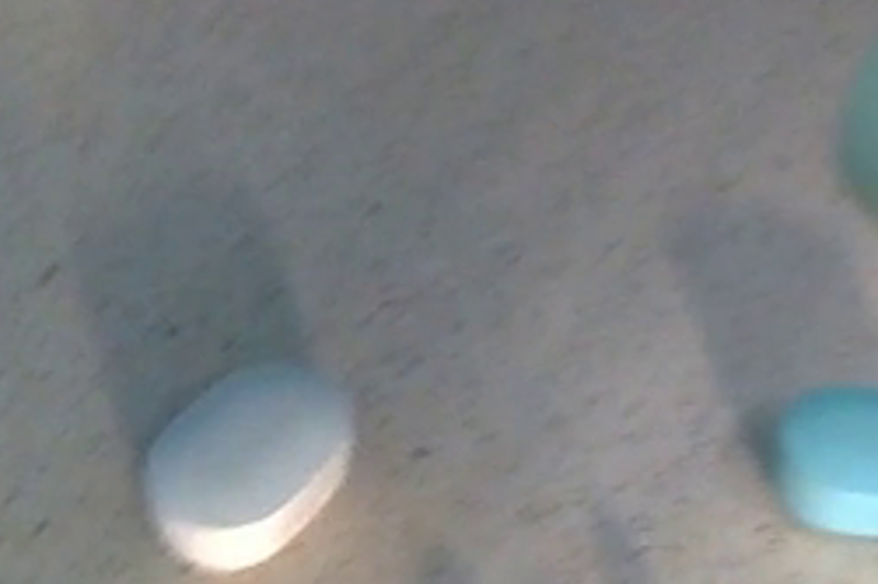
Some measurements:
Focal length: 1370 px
Hooking the white pebble case at (253,470) and towing it rightward across the picture would take it which way, away from the centre or toward the centre? Answer: Toward the centre.
Would cropping away the left half of this picture keep the white pebble case at (253,470) in view? Answer: No.
